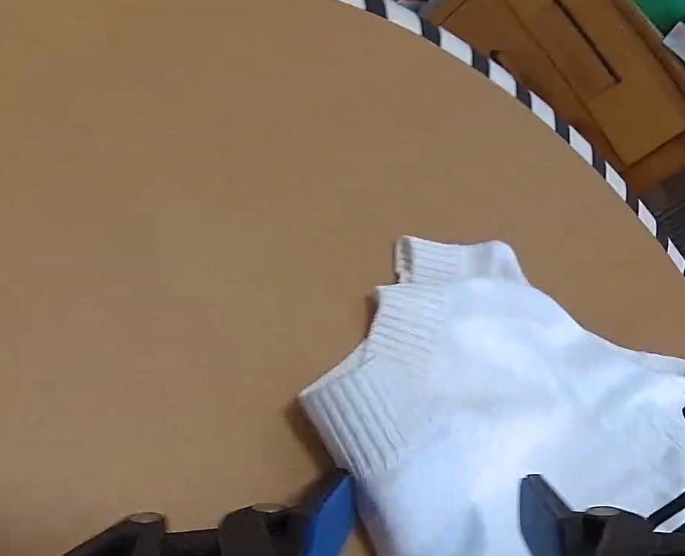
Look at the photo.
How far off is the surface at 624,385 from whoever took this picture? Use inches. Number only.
9.0
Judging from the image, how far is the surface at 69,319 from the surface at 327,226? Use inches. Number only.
3.8
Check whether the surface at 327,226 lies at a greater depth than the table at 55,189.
Yes
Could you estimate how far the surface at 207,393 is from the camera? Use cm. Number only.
14.7
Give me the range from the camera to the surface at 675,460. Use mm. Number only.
224
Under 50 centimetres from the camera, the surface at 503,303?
Yes
